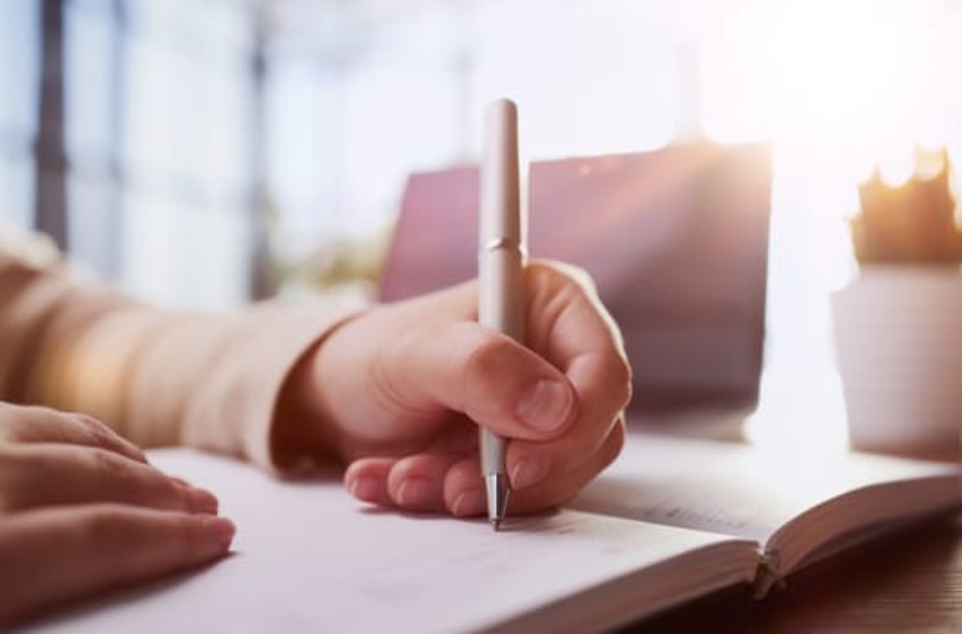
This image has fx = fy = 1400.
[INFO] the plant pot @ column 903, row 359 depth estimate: 612 mm
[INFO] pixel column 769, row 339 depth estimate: 594 mm
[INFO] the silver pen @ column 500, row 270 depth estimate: 456 mm
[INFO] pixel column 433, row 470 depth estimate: 455 mm
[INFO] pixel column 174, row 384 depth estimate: 647 mm
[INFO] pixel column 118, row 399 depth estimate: 682 mm
